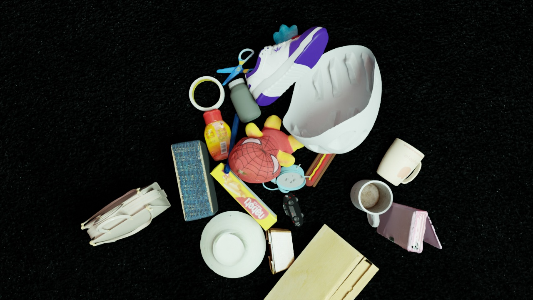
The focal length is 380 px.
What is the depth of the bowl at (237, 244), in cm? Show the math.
Opposite edges: (233, 210), (233, 278)
Actual size across the view ≈ 17.5 cm
Apparent size = 278 − 210 = 68 px
Depth = focal length × actual size ÷ apparent size = 380 × 17.5 ÷ 68 = 97.8 cm
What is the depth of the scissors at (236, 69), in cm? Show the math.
Opposite edges: (252, 50), (222, 85)
Actual size across the view ≈ 12.7 cm
Apparent size = √((252 − 222)² + (85 − 50)²) = 46 px
Depth = focal length × actual size ÷ apparent size = 380 × 12.7 ÷ 46 = 104.9 cm
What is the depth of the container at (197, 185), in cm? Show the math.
Opposite edges: (187, 141), (202, 218)
Actual size across the view ≈ 19.7 cm
Apparent size = √((202 − 187)² + (218 − 141)²) = 78 px
Depth = focal length × actual size ÷ apparent size = 380 × 19.7 ÷ 78 = 96.0 cm
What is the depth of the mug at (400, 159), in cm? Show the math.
Opposite edges: (413, 146), (389, 182)
Actual size across the view ≈ 11.2 cm
Apparent size = √((413 − 389)² + (182 − 146)²) = 43 px
Depth = focal length × actual size ÷ apparent size = 380 × 11.2 ÷ 43 = 99.0 cm
